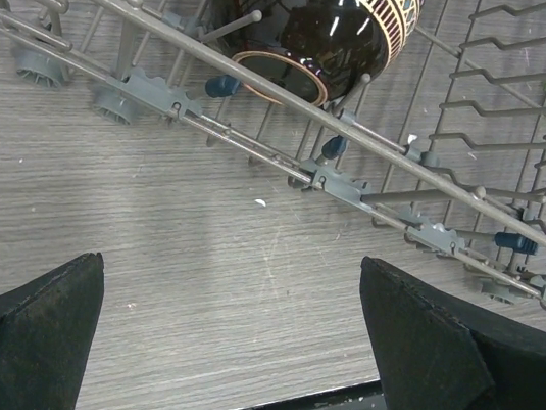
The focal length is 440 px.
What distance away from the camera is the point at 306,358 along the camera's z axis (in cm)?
32.9

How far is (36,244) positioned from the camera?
259 millimetres

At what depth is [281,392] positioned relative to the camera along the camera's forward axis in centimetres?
32.0

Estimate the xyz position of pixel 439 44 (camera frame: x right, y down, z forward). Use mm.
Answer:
(136, -132, 377)

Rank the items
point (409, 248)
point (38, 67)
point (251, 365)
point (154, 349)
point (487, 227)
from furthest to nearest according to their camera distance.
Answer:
1. point (487, 227)
2. point (409, 248)
3. point (251, 365)
4. point (154, 349)
5. point (38, 67)

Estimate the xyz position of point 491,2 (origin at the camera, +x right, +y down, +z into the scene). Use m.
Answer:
(0.193, -0.179, 0.409)

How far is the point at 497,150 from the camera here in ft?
1.333

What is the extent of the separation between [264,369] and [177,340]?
6.9 cm

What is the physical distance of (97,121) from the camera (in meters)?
0.275

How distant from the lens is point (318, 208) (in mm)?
336

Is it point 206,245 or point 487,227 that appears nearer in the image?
point 206,245

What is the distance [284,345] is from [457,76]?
0.265m

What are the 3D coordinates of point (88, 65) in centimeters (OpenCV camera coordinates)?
(-8.8, -6.6, 20.5)

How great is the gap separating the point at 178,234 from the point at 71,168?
8.0 cm

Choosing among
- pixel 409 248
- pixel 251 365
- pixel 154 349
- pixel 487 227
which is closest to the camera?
pixel 154 349

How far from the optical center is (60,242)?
0.264m

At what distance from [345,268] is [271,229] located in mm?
69

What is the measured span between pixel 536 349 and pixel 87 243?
25.4 centimetres

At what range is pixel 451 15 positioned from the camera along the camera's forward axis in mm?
391

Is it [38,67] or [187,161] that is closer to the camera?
[38,67]

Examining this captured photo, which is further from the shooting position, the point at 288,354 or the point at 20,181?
the point at 288,354

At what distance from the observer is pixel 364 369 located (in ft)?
1.145

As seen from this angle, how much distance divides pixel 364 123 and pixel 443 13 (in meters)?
0.122
